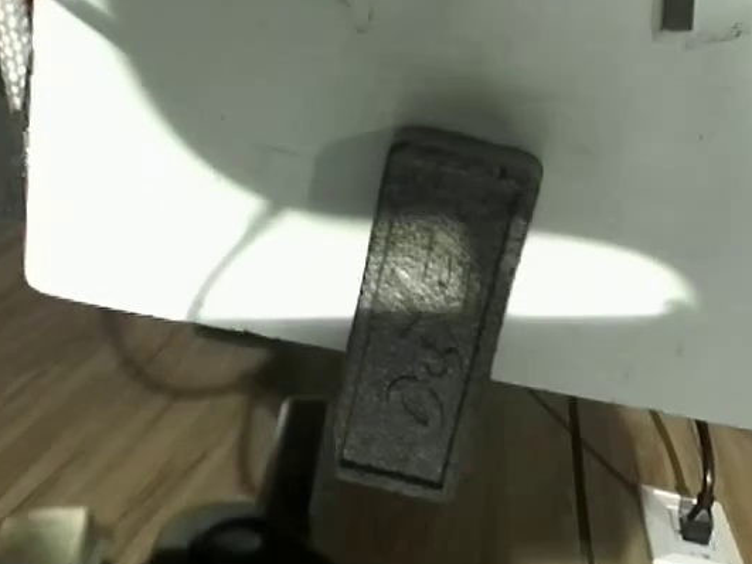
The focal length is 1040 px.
### how wide the black block is in inches? Round it.
That'd be about 2 in.

### How far would I have to move to get from the white shelf seen at x=635, y=139 to the wall socket seen at x=717, y=557 in a straight line in inches? Round it.
Somewhere around 26 in.

### I want to know how far the wall socket is from the camera. I need it in inches. Round it.
The camera is 36 in from the wall socket.

### how long the black block is in inches? Round it.
Around 5 in long.

